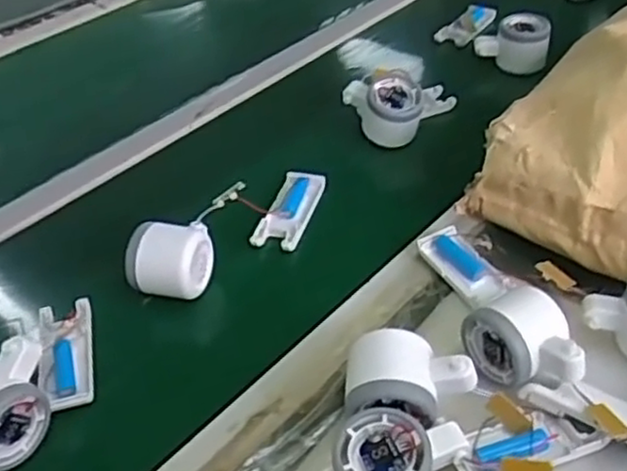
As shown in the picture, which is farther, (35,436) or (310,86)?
(310,86)

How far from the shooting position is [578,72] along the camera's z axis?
2.140 feet

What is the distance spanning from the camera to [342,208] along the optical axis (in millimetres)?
686

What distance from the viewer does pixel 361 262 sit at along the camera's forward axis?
2.139 feet

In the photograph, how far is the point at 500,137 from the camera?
0.602 meters

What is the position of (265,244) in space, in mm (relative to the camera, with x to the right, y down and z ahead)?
(-42, 8, 645)

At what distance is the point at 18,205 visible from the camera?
2.368 feet

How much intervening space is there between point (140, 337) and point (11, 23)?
0.657 metres

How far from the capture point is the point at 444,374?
453 mm

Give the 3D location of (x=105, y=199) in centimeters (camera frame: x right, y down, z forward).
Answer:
(-20.7, -3.6, 72.6)

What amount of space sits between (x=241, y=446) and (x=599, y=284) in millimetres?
304

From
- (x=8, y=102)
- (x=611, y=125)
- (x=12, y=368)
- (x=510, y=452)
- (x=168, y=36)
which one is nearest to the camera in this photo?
(x=510, y=452)

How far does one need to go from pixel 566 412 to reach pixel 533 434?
0.033 meters

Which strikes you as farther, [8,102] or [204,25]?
[204,25]

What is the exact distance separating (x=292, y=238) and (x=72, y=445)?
0.244 metres

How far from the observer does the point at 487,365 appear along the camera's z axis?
504 mm

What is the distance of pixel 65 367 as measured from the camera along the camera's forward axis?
544 mm

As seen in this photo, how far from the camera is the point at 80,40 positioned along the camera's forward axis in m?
0.980

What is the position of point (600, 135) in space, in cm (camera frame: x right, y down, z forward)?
(23.4, -8.2, 57.9)

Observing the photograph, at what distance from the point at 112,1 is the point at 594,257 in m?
0.814

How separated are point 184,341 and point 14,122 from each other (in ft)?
1.326

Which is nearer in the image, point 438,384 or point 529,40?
point 438,384

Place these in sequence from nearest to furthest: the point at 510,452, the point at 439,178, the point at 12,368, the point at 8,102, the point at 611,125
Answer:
the point at 510,452 < the point at 12,368 < the point at 611,125 < the point at 439,178 < the point at 8,102
